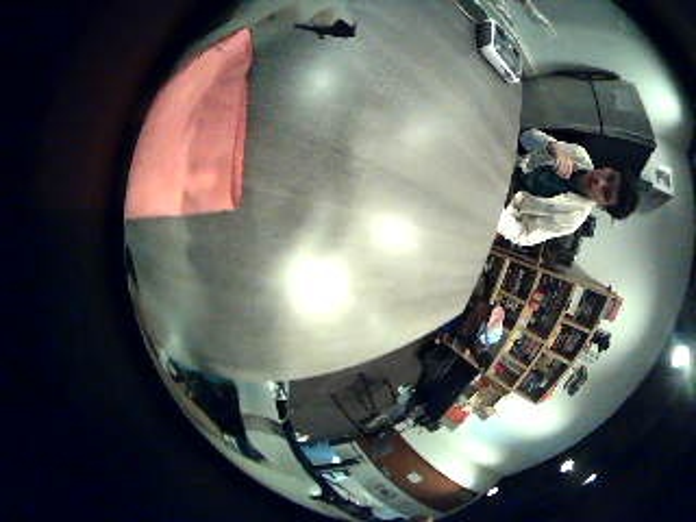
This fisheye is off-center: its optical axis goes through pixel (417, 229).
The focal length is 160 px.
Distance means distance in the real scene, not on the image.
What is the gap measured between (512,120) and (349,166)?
49.0 cm

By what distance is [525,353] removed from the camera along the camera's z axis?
135.6cm

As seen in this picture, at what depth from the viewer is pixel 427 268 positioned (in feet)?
0.968

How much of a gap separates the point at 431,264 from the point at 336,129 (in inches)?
10.13

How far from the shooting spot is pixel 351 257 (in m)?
0.200

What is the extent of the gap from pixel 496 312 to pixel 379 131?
146.1 cm

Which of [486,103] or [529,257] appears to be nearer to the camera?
[486,103]

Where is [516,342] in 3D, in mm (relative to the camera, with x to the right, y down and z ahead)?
(1144, 1301, 1458)

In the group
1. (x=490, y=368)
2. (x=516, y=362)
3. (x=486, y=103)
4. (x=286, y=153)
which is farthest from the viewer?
(x=490, y=368)

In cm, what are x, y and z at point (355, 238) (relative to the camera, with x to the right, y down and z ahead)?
(-7.8, 1.0, 19.7)

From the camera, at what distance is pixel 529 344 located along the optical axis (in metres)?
1.332

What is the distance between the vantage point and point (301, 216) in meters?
0.152

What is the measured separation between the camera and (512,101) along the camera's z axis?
36.9cm

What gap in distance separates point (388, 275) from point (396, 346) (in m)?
0.190

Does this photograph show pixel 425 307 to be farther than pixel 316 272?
Yes

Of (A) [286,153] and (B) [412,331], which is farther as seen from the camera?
(B) [412,331]

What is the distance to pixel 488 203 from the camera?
1.240ft

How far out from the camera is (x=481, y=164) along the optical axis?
1.070 ft

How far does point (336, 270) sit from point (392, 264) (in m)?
0.084

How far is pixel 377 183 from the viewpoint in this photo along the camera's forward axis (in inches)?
7.80

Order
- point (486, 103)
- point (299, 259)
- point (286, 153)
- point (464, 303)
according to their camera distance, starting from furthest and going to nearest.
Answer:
point (464, 303)
point (486, 103)
point (299, 259)
point (286, 153)

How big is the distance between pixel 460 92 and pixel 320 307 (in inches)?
16.53

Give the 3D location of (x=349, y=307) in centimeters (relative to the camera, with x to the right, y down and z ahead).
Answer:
(-9.9, 11.3, 21.3)
